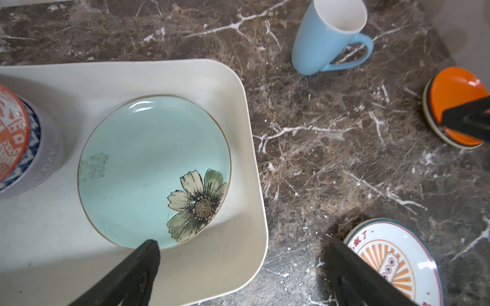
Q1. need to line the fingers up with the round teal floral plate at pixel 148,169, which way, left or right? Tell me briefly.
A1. Hmm, left.

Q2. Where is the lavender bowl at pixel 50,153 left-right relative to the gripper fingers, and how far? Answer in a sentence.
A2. I'd say 21.9 cm to the left.

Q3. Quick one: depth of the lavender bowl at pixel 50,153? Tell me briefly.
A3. 19.6 cm or so.

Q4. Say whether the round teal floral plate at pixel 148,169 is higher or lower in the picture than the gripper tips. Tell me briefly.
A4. In the picture, the round teal floral plate at pixel 148,169 appears higher than the gripper tips.

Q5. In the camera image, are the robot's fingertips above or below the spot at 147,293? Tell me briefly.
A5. The robot's fingertips appear above the spot at 147,293 in the camera image.

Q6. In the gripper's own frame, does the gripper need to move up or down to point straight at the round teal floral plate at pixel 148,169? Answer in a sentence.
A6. The gripper should go down.

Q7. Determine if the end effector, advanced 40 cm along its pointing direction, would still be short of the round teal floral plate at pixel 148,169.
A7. no

